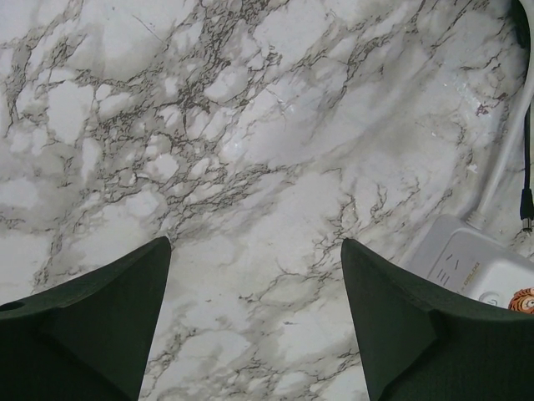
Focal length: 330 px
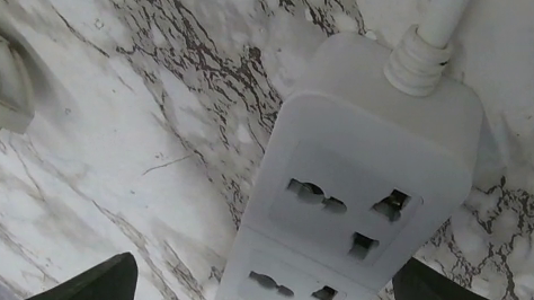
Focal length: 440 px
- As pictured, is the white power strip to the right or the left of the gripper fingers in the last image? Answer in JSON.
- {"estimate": "right"}
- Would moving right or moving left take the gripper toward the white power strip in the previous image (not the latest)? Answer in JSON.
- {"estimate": "right"}
